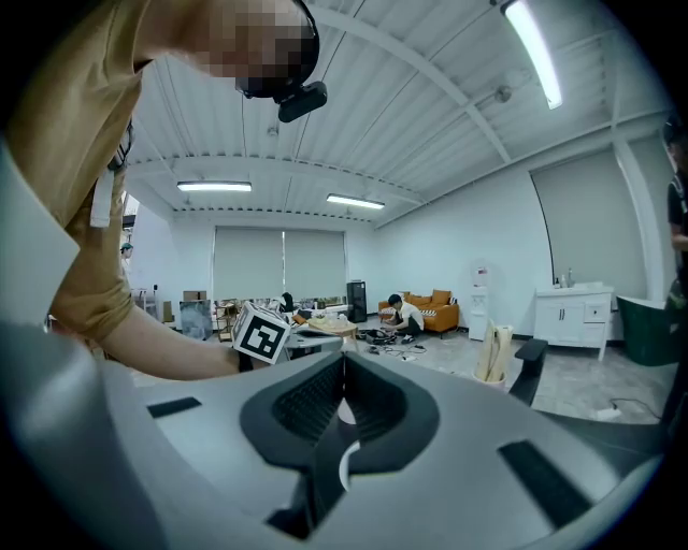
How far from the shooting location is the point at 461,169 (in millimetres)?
2120

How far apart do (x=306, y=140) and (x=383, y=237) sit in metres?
3.436

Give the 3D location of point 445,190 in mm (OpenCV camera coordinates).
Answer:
(1955, -1558, 2563)

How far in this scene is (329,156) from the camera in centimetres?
200.5

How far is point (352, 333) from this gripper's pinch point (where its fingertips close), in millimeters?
2111

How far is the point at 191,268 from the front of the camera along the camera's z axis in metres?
3.033

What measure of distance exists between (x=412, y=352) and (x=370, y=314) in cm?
259.4

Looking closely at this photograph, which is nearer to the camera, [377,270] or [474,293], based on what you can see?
[474,293]

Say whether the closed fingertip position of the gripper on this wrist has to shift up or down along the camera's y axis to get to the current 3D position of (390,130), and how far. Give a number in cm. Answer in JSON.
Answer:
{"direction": "up", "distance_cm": 178.7}

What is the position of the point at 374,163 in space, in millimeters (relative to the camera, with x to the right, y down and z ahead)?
(506, -1689, 2202)

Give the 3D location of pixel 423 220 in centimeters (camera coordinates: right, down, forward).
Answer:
(182.3, -118.1, 333.2)

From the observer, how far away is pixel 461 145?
63.43 inches

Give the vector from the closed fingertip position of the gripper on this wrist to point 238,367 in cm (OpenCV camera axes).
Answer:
(-16.0, 10.0, 10.8)

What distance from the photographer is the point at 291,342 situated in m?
0.249

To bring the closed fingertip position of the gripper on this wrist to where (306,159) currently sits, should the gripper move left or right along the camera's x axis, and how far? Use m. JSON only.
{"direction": "left", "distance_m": 0.494}

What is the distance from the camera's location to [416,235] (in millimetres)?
3532

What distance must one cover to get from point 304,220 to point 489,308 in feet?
14.271

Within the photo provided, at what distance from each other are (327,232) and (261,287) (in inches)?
90.34

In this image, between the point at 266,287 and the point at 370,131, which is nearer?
the point at 370,131

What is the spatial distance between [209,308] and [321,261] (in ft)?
9.906

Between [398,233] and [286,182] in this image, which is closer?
[286,182]

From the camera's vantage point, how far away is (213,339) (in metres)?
2.640

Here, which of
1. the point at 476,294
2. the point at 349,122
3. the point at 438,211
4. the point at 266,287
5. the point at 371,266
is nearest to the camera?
the point at 349,122

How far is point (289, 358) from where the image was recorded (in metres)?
0.236

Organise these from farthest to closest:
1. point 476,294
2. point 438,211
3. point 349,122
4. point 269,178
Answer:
point 438,211 → point 269,178 → point 476,294 → point 349,122

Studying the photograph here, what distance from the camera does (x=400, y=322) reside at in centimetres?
275.3

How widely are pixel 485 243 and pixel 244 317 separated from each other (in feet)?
10.574
